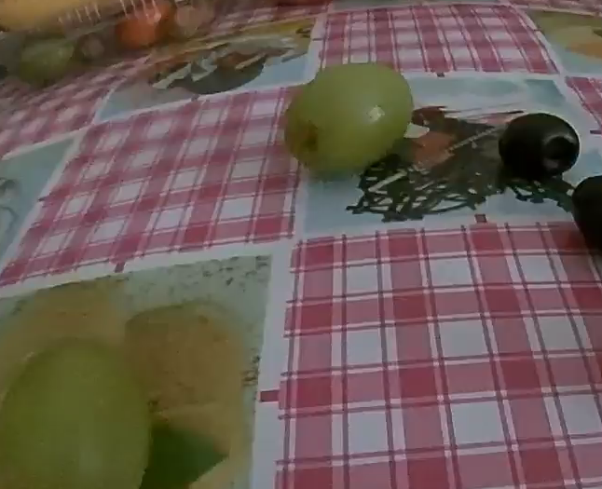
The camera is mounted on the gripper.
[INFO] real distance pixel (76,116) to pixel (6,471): 251 millimetres
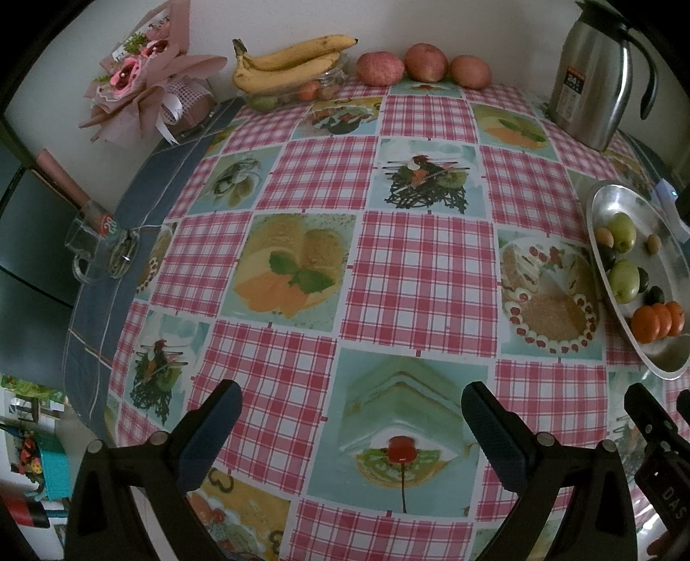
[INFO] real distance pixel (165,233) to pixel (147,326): 135 millimetres
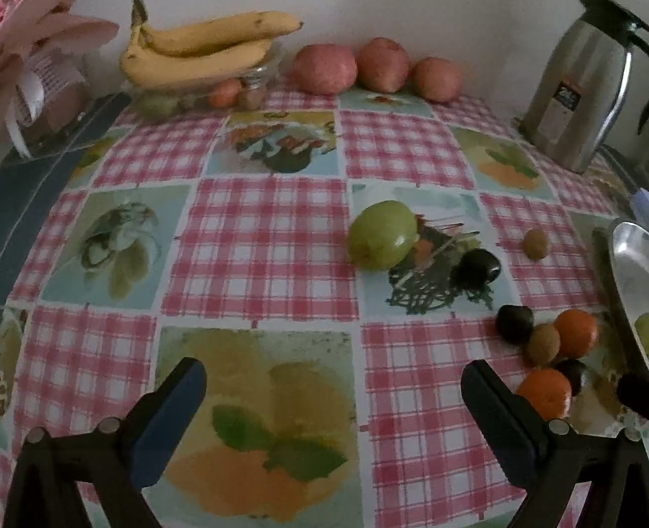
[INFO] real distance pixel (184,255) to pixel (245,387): 100 millimetres
